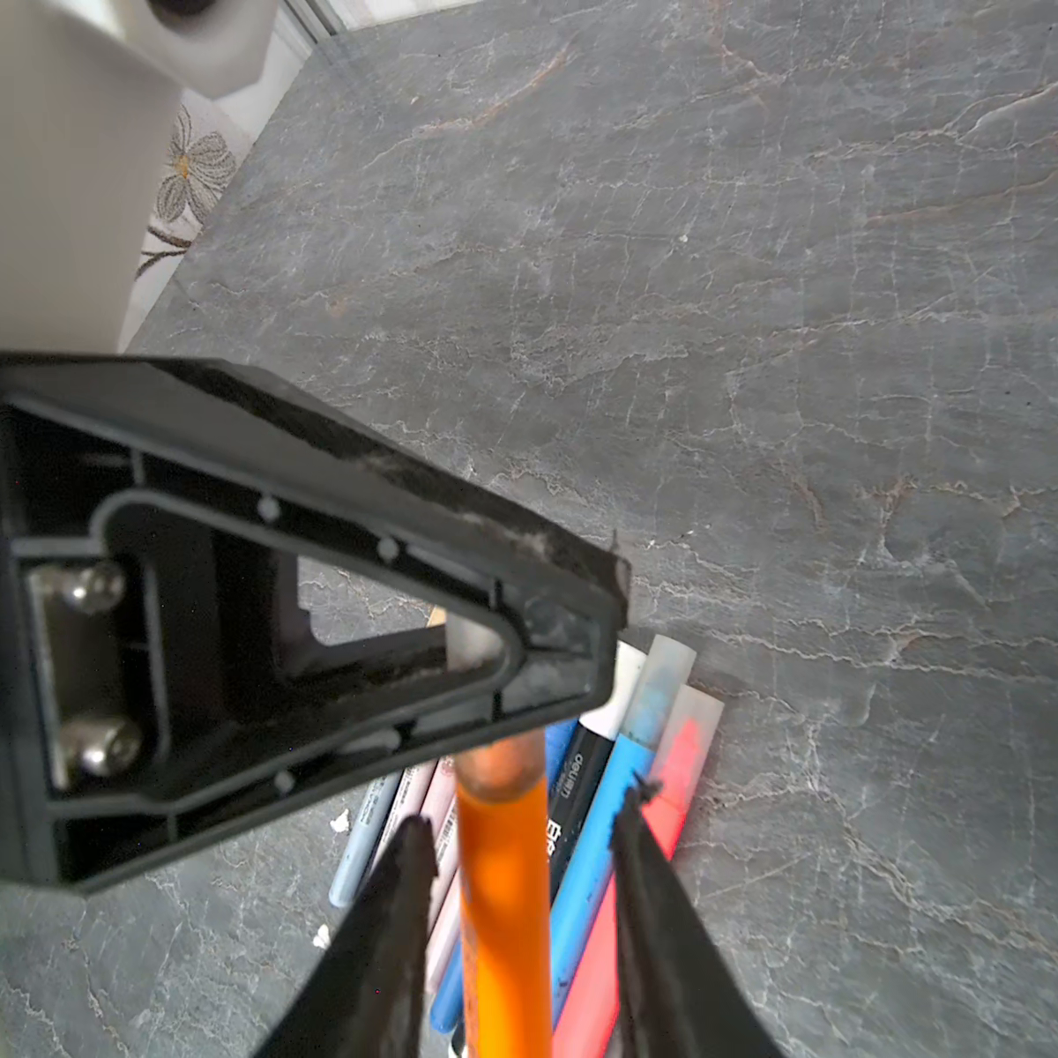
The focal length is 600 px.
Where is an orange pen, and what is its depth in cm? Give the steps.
Location: (504, 908)
Opposite edges: (461, 896), (548, 893)
Span in pixels = √((548 - 461)² + (896 - 893)²) = 87 px
Real span ≈ 1.4 cm
Depth = focal length · real span / span in pixels = 600 · 1.4 / 87 = 9.7 cm
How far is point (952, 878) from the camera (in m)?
0.166
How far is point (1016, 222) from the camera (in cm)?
22.1
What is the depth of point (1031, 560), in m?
0.183
